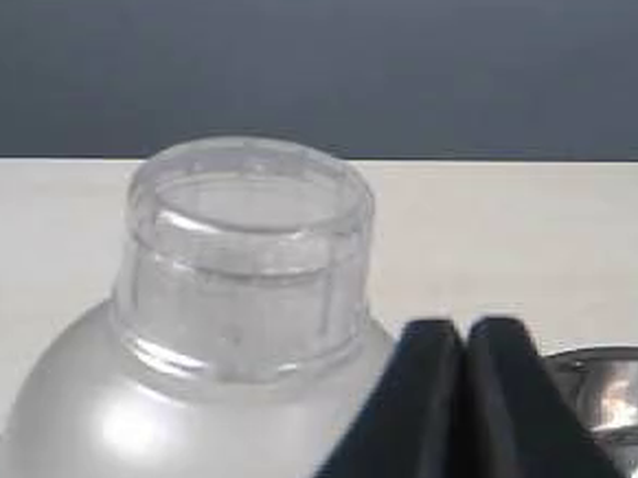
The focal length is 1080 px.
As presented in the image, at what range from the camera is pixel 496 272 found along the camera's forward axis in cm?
62.1

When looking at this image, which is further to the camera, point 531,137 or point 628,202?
point 531,137

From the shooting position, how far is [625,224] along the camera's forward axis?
0.69m

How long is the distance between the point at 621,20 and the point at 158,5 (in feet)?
1.43

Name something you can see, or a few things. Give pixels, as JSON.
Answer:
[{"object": "shaker bottle", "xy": [169, 448]}]

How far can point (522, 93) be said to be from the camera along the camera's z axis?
102.1 cm

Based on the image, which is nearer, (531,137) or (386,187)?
(386,187)

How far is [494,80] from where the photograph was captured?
39.67 inches

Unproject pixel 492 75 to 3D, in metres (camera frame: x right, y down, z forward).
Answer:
(0.163, -0.154, 1.005)

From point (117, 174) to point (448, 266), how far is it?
8.54 inches

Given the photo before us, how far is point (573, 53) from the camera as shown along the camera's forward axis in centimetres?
101.1

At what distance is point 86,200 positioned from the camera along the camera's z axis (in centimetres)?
66.1

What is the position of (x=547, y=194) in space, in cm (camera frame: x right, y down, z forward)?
(15.5, -3.0, 72.6)

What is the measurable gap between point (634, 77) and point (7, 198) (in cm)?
63.8

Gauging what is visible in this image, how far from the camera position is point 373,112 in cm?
100.0

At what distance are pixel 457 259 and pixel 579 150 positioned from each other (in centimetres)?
48.2

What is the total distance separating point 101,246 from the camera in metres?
0.61
